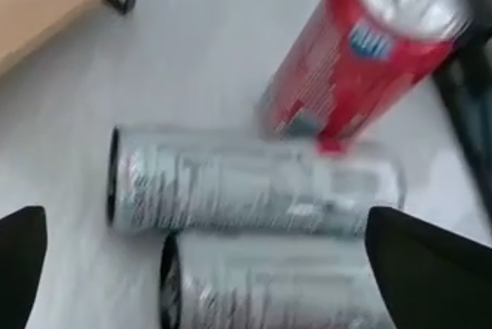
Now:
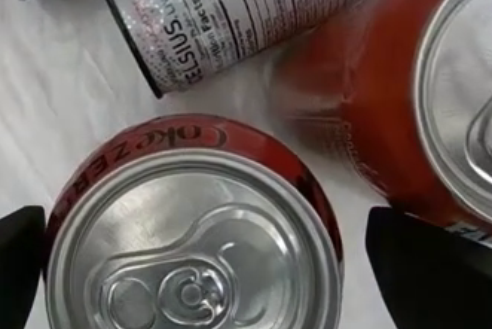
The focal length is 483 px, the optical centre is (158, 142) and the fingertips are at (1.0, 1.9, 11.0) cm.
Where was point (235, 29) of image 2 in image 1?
[249, 326]
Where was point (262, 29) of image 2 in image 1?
out of view
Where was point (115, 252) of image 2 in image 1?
out of view
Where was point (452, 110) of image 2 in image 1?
out of view
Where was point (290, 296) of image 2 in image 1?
out of view
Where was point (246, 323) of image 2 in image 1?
out of view
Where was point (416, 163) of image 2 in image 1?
out of view
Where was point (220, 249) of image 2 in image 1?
out of view
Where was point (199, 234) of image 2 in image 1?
out of view
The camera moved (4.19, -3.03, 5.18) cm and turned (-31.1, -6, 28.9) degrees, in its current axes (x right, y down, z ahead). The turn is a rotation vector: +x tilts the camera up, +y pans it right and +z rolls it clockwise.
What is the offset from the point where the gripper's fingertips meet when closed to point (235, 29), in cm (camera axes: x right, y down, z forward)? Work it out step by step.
Match in image 1: (249, 326)
Lens distortion: small
Corrected for the turn = (249, 326) rotated by (31.1, 6, -28.9) degrees = (311, -14)
Parallax in x = 311 − 235 = 76 px
Pixels from centre = 311 − 158 = 153 px
Depth = (focal length × move right − pixels from centre × move ahead) ÷ parallax = (483 × 4.19 − 153 × 5.18) ÷ 76 = (2023.77 − 792.54) ÷ 76 = 1231.23 ÷ 76 = 16.2 cm
Right of the camera = (x − centre x) × depth ÷ focal length = (235 − 158) × 16.2 ÷ 483 = 2.6 cm
Down from the camera = (y − centre y) × depth ÷ focal length = (29 − 142) × 16.2 ÷ 483 = -3.8 cm
From the fingertips = (right, down, depth) − fingertips = (2.6, -3.8, 16.2) − (1.0, 1.9, 11.0) = (1.6, -5.7, 5.2) cm
Is that point where the fingertips would close? no
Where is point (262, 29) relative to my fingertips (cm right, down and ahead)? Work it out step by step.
Match in image 1: out of view, so can't triangulate
Depth ≈ 16.3 cm
Right of the camera = (x − centre x) × depth ÷ focal length = (262 − 158) × 16.3 ÷ 483 = 3.5 cm
Down from the camera = (y − centre y) × depth ÷ focal length = (29 − 142) × 16.3 ÷ 483 = -3.8 cm
From the fingertips = (right, down, depth) − fingertips = (3.5, -3.8, 16.3) − (1.0, 1.9, 11.0) = (2.5, -5.7, 5.3) cm
Is that point where the fingertips would close? no
